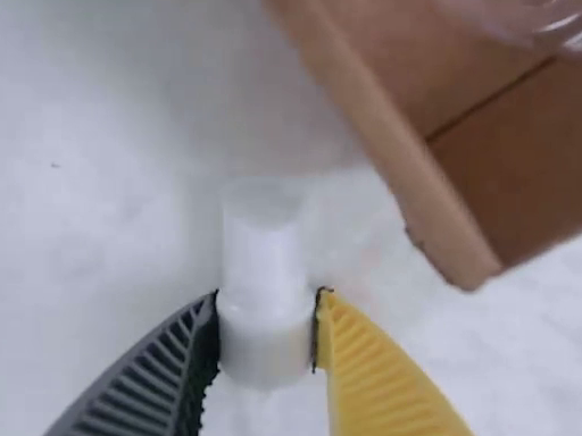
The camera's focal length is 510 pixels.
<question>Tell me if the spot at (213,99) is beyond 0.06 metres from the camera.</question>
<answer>yes</answer>
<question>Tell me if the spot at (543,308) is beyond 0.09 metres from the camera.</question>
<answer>yes</answer>
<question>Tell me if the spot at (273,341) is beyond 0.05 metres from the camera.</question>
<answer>yes</answer>
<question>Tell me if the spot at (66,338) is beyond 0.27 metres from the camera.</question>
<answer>no</answer>
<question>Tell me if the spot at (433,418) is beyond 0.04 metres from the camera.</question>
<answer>yes</answer>
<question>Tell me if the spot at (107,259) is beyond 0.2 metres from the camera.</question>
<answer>no</answer>
